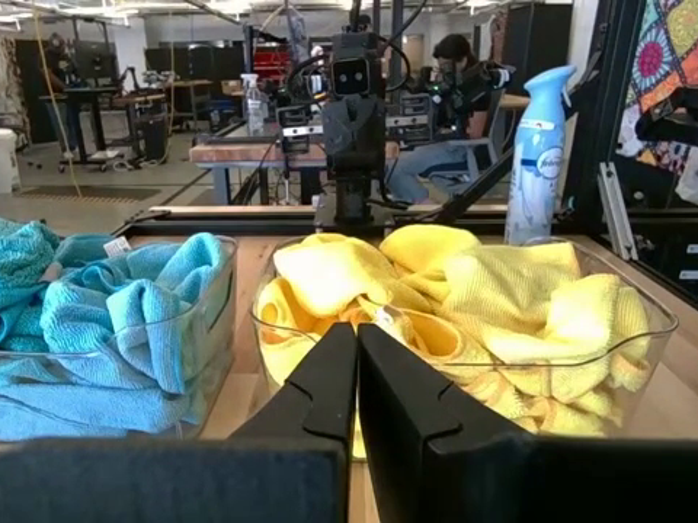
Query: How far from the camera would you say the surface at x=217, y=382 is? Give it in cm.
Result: around 37.8 centimeters
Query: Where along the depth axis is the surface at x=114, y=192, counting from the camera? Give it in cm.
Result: around 391.4 centimeters
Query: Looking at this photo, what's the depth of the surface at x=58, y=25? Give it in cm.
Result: around 413.1 centimeters
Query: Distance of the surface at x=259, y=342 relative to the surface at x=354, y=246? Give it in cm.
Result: around 8.9 centimeters
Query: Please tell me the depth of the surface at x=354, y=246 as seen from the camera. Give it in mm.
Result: around 320 millimeters
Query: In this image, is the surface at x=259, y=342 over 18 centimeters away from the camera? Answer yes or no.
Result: yes
